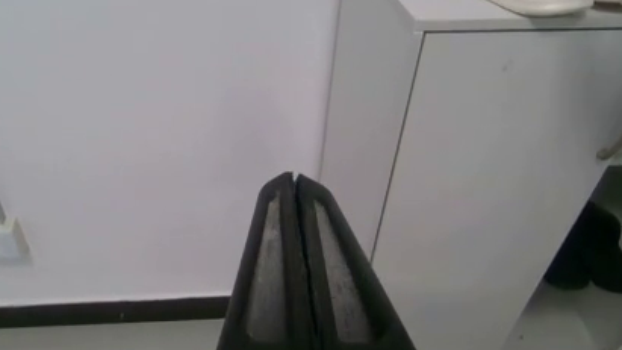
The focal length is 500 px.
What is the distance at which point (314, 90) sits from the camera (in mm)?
642

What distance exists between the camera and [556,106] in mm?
428

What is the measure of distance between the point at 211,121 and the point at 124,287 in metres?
0.35

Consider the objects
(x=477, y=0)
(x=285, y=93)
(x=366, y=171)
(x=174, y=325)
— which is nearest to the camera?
(x=477, y=0)

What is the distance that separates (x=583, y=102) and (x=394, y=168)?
0.519ft

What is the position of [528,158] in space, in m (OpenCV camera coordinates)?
(0.187, -0.013, 0.456)

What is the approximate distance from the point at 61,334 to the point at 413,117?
2.371 ft

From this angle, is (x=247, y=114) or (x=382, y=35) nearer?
(x=382, y=35)

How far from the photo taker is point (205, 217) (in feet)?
2.40

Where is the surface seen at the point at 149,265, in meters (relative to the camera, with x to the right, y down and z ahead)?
(-0.263, 0.147, 0.771)

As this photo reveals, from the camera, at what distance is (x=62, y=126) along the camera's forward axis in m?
0.60

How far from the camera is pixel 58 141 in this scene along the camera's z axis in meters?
0.61

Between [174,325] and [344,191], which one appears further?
[174,325]

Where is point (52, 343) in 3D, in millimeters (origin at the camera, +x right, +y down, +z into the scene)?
(-444, 288, 786)

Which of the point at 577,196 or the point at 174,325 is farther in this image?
the point at 174,325

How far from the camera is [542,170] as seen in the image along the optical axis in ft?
1.54

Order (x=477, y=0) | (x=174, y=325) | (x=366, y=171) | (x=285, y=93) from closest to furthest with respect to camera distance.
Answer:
(x=477, y=0) < (x=366, y=171) < (x=285, y=93) < (x=174, y=325)

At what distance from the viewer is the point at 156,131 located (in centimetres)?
63.3

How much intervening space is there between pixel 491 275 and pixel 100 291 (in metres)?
0.60

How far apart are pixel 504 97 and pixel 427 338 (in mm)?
338

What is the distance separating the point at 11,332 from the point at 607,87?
903 mm

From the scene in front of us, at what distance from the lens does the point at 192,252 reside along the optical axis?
0.77 m

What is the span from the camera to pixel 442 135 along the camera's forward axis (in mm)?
420
